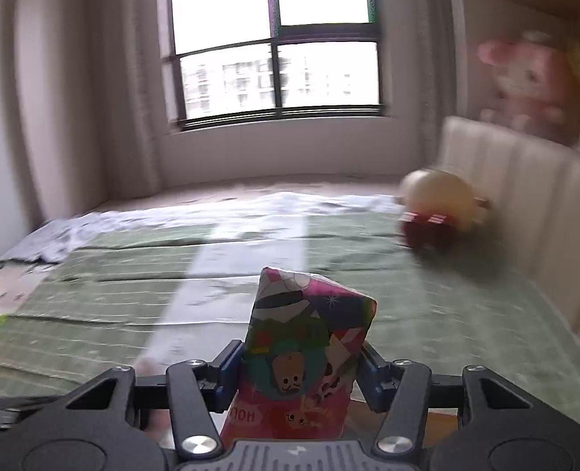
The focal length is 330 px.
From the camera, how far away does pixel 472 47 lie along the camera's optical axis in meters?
0.997

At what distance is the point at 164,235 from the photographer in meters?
1.072

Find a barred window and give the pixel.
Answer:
(275, 56)

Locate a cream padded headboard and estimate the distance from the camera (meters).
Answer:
[560,216], 0.495 meters

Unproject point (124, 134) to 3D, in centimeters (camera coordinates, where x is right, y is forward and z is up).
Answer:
(-111.4, 199.7, 70.7)

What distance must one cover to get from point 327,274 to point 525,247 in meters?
0.476

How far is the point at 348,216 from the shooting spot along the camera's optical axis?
109.1cm

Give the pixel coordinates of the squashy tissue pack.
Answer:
[306, 360]

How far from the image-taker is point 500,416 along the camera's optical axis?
0.176ft

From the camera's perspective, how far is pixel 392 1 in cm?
164.4

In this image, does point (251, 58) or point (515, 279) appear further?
point (251, 58)

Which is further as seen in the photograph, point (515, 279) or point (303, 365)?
point (515, 279)

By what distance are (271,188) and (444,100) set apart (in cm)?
116.4

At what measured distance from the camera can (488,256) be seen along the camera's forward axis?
0.744 meters

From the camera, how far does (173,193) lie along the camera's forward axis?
209.0cm

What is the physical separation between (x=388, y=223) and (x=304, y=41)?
1.521 m

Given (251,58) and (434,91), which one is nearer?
(434,91)

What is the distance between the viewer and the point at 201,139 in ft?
6.957

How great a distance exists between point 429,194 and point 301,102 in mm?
1486

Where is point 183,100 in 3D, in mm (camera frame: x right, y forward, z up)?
(-731, 2100, 947)
